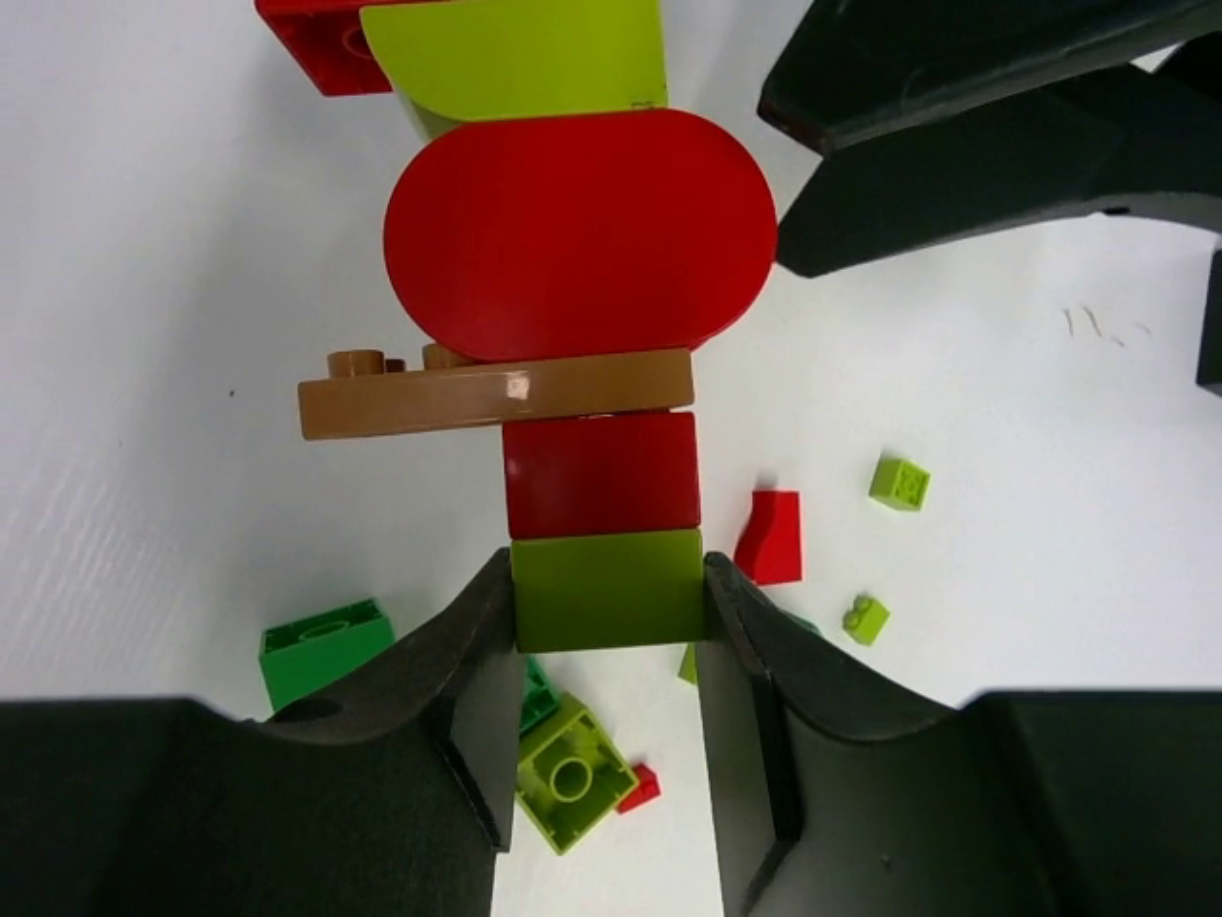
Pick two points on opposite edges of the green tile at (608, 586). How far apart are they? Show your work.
Physical span ≈ 2.1 cm
Opposite edges: (605, 535), (613, 647)
Apparent span = √((613 − 605)² + (647 − 535)²) = 112 px
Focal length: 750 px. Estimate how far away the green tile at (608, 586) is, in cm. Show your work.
Distance from the camera = focal length × physical span ÷ apparent span = 750 × 2.1 ÷ 112 = 14.1 cm
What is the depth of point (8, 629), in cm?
18.2
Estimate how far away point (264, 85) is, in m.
0.207
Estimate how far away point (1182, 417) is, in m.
0.383
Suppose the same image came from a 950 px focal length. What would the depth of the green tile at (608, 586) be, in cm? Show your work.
Distance from the camera = focal length × physical span ÷ apparent span = 950 × 2.1 ÷ 112 = 17.8 cm
